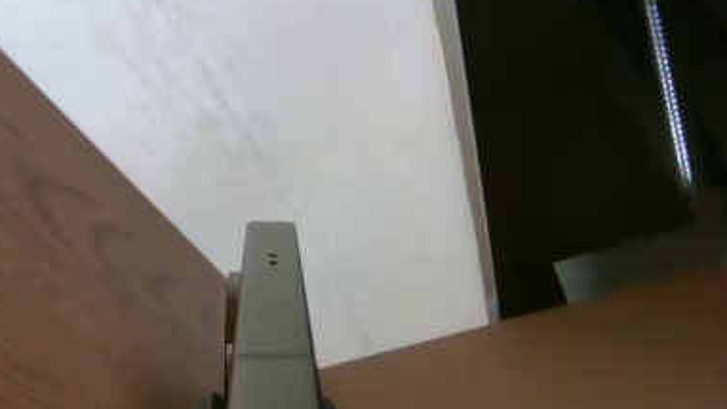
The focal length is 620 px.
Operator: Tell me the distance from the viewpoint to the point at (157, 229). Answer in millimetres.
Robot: 693 millimetres
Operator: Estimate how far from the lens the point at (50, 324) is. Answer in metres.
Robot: 0.450 metres
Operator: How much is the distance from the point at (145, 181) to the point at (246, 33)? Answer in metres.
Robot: 0.232 metres
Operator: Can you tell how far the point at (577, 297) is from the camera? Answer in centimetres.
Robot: 118.5 centimetres
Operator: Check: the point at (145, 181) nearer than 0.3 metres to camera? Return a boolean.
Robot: false
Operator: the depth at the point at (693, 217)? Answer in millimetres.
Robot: 1100 millimetres
